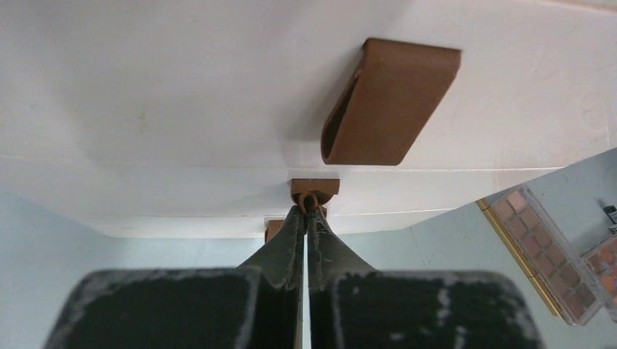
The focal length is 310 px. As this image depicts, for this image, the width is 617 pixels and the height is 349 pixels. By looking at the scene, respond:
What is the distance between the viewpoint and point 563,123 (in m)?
0.099

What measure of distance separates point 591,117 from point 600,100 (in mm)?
10

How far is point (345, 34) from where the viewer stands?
0.058 meters

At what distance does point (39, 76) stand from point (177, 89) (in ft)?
0.087

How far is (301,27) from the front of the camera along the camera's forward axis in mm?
56

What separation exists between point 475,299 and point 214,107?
0.221ft

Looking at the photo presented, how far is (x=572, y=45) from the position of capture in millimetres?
67

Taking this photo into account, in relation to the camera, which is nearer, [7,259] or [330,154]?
[330,154]

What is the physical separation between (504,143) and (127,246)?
235 mm

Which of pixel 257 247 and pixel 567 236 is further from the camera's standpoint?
pixel 567 236

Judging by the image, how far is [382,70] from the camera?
0.062 m

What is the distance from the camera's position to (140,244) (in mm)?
222

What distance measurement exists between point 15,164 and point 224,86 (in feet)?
0.264

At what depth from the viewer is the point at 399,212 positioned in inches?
7.90

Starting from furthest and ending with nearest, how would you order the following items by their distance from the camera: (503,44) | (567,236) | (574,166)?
1. (574,166)
2. (567,236)
3. (503,44)

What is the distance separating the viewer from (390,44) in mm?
61

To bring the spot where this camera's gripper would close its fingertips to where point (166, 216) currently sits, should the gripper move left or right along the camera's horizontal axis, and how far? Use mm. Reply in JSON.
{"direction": "left", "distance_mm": 75}

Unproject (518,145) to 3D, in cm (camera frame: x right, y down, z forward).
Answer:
(7.4, -1.1, 11.1)

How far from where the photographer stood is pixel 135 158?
0.099 m

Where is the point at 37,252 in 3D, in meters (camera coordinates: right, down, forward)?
(-0.185, 0.052, 0.210)

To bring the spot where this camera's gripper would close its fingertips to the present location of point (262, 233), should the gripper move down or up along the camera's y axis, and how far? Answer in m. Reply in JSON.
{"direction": "down", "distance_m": 0.024}

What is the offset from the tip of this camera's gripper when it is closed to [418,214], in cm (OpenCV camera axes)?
(7.3, 0.8, 5.7)

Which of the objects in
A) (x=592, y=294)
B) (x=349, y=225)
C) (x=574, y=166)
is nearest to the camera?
(x=349, y=225)

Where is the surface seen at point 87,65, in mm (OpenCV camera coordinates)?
(-44, -22, 62)

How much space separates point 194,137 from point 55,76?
0.033m

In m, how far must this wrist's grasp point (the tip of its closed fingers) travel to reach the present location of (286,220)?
0.030

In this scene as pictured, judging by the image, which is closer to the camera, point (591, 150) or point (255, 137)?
point (255, 137)
